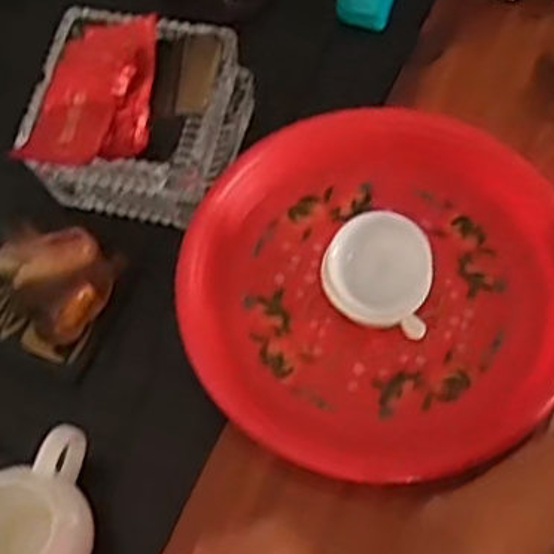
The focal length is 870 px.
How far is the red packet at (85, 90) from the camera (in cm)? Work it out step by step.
Edge pixels: (88, 24), (87, 165)
True span: about 9.2 cm
Span in the image = sqrt((88 - 87)^2 + (165 - 24)^2) = 141 px
Distance from the camera = focal length * true span / span in the image = 870 * 9.2 / 141 = 56.8 cm
